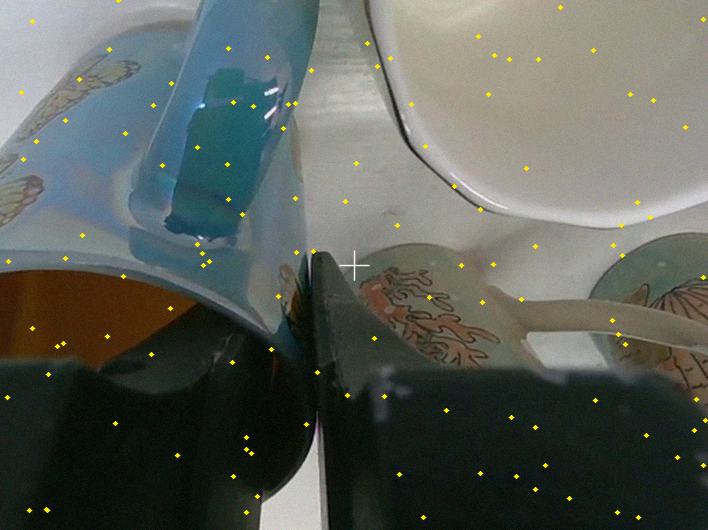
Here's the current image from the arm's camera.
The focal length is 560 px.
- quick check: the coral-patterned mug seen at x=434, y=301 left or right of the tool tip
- Right
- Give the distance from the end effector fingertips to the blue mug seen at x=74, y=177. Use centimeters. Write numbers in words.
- Six centimetres
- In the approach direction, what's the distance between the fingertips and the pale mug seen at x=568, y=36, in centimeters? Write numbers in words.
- Four centimetres
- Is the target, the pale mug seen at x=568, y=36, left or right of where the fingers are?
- Right
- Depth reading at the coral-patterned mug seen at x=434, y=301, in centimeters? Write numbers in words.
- Nineteen centimetres
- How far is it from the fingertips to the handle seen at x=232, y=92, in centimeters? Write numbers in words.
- Seven centimetres
